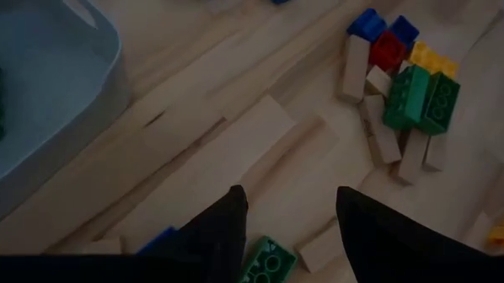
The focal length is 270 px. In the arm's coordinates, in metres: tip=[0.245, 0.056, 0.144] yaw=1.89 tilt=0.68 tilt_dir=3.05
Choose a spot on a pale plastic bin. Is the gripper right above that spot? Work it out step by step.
Pale plastic bin: at (67, 92)
Spot straight below the gripper: (231, 216)
Gap right in the image ≈ -0.144 m
Gap up in the image ≈ 0.100 m
Image right, in the arm's axes = (cos(yaw), sin(yaw)) = (cos(1.89), sin(1.89)) = (-0.314, 0.949)
Image up, in the arm's axes = (-sin(yaw), cos(yaw)) = (-0.949, -0.314)
Move = gap right × image right + gap up × image up = -0.144 × (-0.314, 0.949) + 0.100 × (-0.949, -0.314) = (-0.050, -0.168) m
New position = tip + move = (0.245, 0.056) + (-0.050, -0.168) = (0.195, -0.112) m
Distance to move = √((-0.050)² + (-0.168)²) = 0.175 m
Lined up (within 0.02 m)? 0.175 ≥ 0.02, so no
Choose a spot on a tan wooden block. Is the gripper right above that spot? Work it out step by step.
Tan wooden block: at (381, 136)
Spot straight below the gripper: (231, 216)
Gap right in the image ≈ 0.153 m
Gap up in the image ≈ 0.084 m
Image right, in the arm's axes = (cos(yaw), sin(yaw)) = (cos(1.89), sin(1.89)) = (-0.314, 0.949)
Image up, in the arm's axes = (-sin(yaw), cos(yaw)) = (-0.949, -0.314)
Move = gap right × image right + gap up × image up = 0.153 × (-0.314, 0.949) + 0.084 × (-0.949, -0.314) = (-0.128, 0.119) m
New position = tip + move = (0.245, 0.056) + (-0.128, 0.119) = (0.117, 0.175) m
Distance to move = √((-0.128)² + 0.119²) = 0.175 m
Lined up (within 0.02 m)? 0.175 ≥ 0.02, so no
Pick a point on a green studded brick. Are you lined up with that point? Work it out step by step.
Green studded brick: at (401, 116)
Spot straight below the gripper: (231, 216)
Gap right in the image ≈ 0.157 m
Gap up in the image ≈ 0.097 m
Image right, in the arm's axes = (cos(yaw), sin(yaw)) = (cos(1.89), sin(1.89)) = (-0.314, 0.949)
Image up, in the arm's axes = (-sin(yaw), cos(yaw)) = (-0.949, -0.314)
Move = gap right × image right + gap up × image up = 0.157 × (-0.314, 0.949) + 0.097 × (-0.949, -0.314) = (-0.141, 0.119) m
New position = tip + move = (0.245, 0.056) + (-0.141, 0.119) = (0.104, 0.175) m
Distance to move = √((-0.141)² + 0.119²) = 0.185 m
Lined up (within 0.02 m)? 0.185 ≥ 0.02, so no
